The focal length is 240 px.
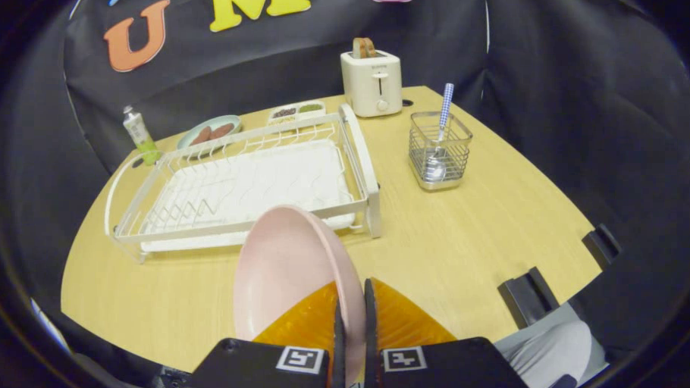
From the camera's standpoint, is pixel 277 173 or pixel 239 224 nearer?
pixel 239 224

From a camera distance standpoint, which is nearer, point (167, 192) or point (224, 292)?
point (224, 292)

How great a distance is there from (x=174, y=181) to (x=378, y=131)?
1.550 feet

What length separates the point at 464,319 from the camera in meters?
0.20

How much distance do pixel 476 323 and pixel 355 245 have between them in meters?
0.18

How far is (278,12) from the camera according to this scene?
1.776ft

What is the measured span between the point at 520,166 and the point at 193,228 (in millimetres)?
531

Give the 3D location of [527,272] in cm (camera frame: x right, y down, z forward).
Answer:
(20.0, 10.2, 20.0)

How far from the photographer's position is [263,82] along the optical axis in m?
0.71

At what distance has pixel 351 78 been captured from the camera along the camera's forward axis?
50.1cm

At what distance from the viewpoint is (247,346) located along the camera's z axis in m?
0.07

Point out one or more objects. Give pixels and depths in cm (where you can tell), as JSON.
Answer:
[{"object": "pink plate", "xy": [285, 272]}, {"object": "wire basket", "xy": [440, 151]}, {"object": "small white tray", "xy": [296, 111], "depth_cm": 63.5}, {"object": "white toaster", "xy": [371, 82], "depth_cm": 47.6}, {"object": "green bottle", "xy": [139, 133]}, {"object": "white dish rack", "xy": [243, 185], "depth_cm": 40.6}]

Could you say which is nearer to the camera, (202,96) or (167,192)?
(167,192)

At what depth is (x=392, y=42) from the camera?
2.230ft

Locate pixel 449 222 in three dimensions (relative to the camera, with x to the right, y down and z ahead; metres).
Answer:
(0.138, 0.044, 0.304)

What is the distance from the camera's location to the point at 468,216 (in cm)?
30.6

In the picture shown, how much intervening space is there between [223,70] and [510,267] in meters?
0.94

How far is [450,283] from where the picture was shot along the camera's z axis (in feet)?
0.77
